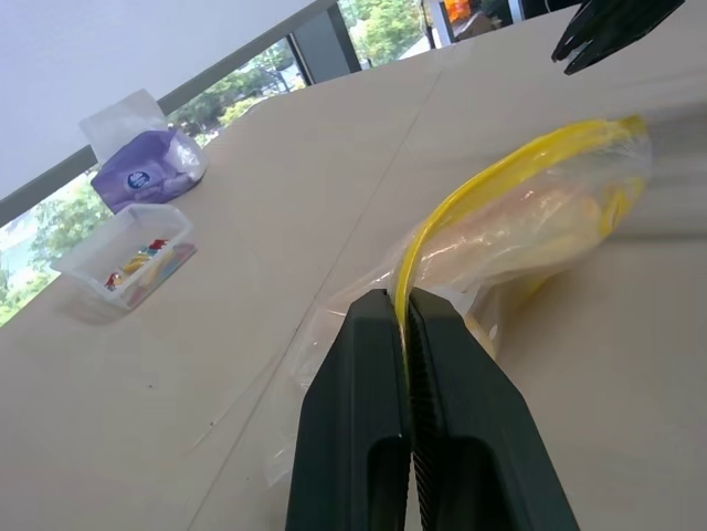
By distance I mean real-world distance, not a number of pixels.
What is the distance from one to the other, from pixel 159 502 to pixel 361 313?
0.648 ft

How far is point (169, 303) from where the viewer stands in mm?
367

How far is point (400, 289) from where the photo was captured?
0.09m

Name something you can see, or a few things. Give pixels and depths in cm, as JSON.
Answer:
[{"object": "yellow seal strip", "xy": [499, 176], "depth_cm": 11.8}]

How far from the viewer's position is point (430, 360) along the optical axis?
0.07 m

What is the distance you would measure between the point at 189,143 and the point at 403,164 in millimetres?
321

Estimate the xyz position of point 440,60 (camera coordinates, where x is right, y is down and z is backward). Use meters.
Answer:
(0.110, -0.275, -0.571)

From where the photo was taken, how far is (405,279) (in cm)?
9.4

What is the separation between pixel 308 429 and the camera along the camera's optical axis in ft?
0.21

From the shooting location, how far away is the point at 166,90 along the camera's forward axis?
74.9 cm

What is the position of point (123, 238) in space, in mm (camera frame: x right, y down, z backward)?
(-232, -32, -433)

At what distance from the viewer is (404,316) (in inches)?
3.35

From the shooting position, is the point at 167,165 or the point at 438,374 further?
the point at 167,165

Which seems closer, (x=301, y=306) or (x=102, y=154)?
(x=301, y=306)

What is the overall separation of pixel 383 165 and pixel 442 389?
348 mm

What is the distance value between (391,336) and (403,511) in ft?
0.09

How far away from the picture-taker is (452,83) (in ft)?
1.59

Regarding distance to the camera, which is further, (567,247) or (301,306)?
(301,306)
